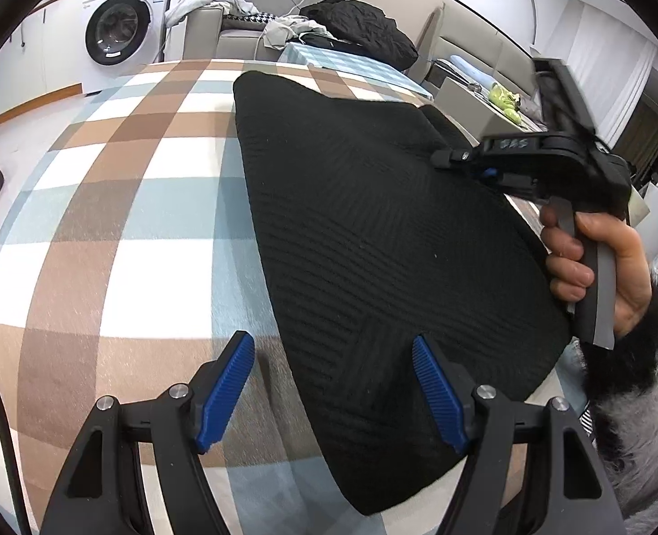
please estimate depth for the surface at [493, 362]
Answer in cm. 15.5 cm
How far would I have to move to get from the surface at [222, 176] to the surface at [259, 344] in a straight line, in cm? 15.3 cm
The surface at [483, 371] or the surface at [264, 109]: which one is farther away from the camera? The surface at [264, 109]
